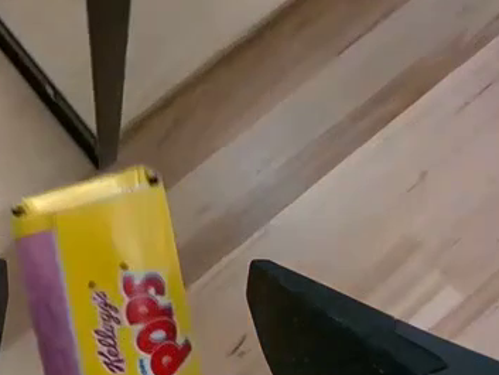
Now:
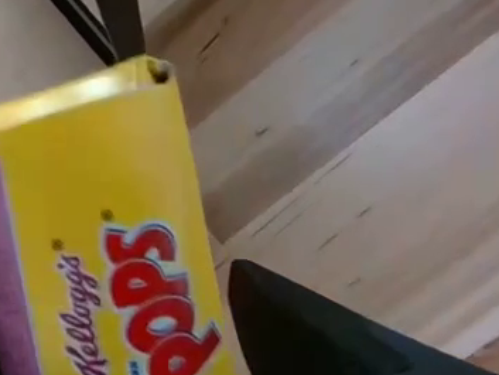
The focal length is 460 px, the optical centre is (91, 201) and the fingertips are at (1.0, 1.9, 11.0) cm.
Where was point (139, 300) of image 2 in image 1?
[144, 320]
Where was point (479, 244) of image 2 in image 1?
[378, 284]
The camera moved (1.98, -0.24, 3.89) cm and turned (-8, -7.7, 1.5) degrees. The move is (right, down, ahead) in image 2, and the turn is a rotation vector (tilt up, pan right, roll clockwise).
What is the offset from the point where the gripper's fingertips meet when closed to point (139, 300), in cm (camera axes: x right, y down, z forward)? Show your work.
Same point in image 1: (144, 320)
Lens distortion: small
Corrected for the turn = (144, 320) rotated by (8, 7.7, -1.5) degrees = (208, 253)
Parallax in x = 208 - 139 = 69 px
Pixels from centre = 208 - 91 = 117 px
Depth = (focal length * move right - pixels from centre * move ahead) / parallax = (460 * 1.98 - 117 * 3.89) / 69 = (910.8 - 455.13) / 69 = 455.67 / 69 = 6.6 cm
Right of the camera = (x - centre x) * depth / focal length = (139 - 91) * 6.6 / 460 = 0.7 cm
Down from the camera = (y - centre y) * depth / focal length = (300 - 201) * 6.6 / 460 = 1.4 cm
Offset = (right, down, depth) - fingertips = (0.7, 1.4, 6.6) - (1.0, 1.9, 11.0) = (-0.3, -0.5, -4.4) cm
Between the fingers? no
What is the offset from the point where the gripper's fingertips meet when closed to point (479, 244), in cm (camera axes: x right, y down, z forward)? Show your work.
Same point in image 1: (378, 284)
Lens distortion: too large to triangulate
Estimated depth ≈ 17.6 cm
Right of the camera ≈ 15.1 cm
Down from the camera ≈ 1.6 cm
Offset = (right, down, depth) - fingertips = (15.1, 1.6, 17.6) - (1.0, 1.9, 11.0) = (14.1, -0.3, 6.6) cm
Between the fingers? no
